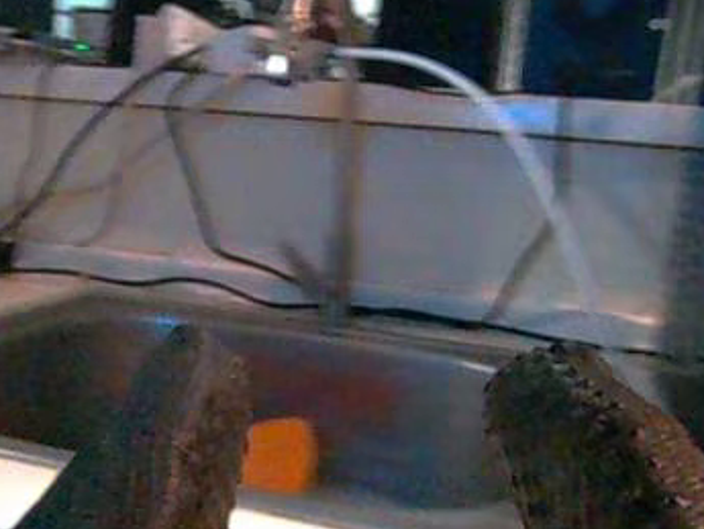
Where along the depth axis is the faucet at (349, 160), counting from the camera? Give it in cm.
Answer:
79.6 cm.
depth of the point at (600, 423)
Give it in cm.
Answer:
8.1 cm.
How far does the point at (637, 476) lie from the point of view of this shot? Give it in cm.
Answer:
7.3 cm.
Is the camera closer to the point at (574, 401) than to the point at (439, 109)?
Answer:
Yes.
